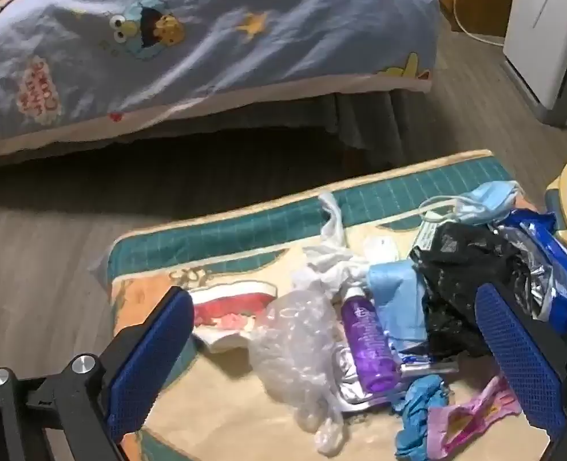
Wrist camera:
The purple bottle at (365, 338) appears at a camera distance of 28 centimeters.
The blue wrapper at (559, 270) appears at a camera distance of 25 centimeters.
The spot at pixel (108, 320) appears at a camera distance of 61 centimeters.
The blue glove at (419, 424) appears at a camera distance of 23 centimeters.
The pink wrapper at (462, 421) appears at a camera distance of 22 centimeters.
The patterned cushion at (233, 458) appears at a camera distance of 26 centimeters.
